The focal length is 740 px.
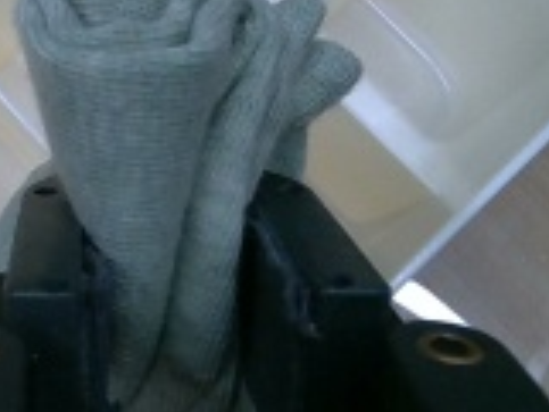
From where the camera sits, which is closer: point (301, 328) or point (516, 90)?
point (301, 328)

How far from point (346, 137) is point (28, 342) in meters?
0.147

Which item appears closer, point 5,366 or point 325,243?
point 5,366

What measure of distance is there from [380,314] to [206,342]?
0.025 meters

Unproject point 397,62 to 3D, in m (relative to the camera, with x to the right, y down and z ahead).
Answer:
(0.038, -0.046, 0.253)

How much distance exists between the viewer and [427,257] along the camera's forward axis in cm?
16.2

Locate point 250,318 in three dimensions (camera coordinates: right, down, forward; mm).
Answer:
(-3, 13, 91)

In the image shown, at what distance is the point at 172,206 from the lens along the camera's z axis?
0.274 feet

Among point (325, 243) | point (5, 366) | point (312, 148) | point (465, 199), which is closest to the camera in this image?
point (5, 366)

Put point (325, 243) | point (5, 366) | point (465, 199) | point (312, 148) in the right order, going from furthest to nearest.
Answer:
point (312, 148), point (465, 199), point (325, 243), point (5, 366)

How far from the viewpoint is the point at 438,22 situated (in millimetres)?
248

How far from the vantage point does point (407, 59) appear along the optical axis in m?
0.254

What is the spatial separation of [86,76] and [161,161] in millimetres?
13

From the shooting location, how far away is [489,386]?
0.225 feet

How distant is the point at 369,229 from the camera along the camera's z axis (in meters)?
0.223

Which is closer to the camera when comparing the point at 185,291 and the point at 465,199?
the point at 185,291

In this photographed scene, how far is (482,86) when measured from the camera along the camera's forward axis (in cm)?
24.9

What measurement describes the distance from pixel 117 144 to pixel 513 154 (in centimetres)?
12.1

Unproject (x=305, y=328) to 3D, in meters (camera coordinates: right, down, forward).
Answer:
(0.003, 0.012, 0.075)

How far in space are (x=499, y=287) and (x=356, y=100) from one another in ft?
0.234

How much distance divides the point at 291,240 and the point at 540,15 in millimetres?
164

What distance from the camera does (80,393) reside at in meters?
0.072

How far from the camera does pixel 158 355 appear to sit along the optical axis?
9.4 centimetres
